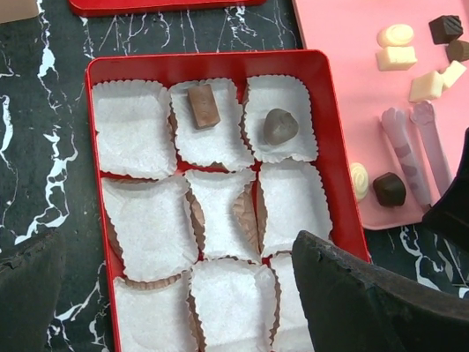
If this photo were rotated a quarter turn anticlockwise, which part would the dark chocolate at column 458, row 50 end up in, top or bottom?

top

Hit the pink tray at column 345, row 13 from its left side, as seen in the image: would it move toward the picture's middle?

no

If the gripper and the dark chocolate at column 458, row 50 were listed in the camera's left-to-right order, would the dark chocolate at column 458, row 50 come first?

no

